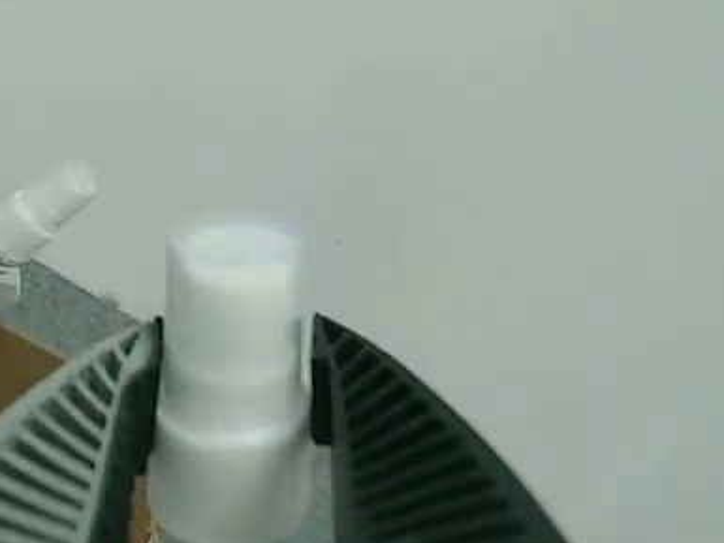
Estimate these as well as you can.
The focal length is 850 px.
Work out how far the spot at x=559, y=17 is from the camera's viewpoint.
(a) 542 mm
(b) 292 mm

(a) 542 mm

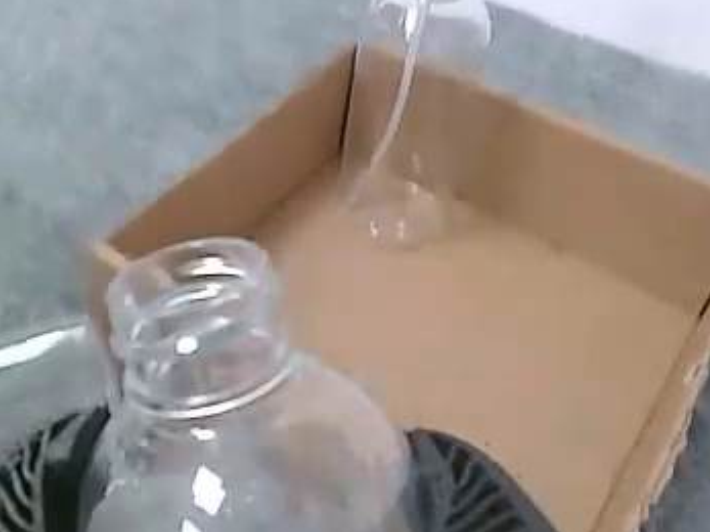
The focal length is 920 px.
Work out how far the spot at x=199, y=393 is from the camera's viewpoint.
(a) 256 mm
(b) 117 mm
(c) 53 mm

(b) 117 mm

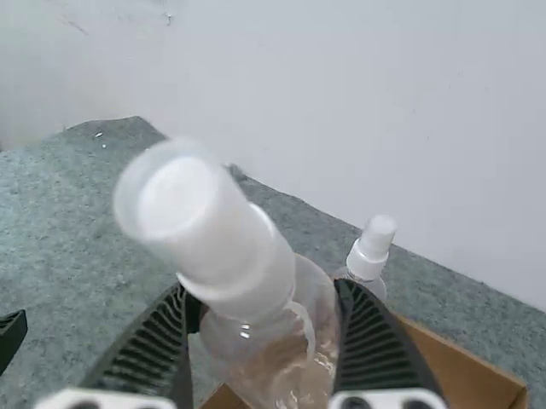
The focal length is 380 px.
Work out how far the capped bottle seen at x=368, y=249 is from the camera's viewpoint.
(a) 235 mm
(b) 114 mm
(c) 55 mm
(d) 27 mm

(a) 235 mm

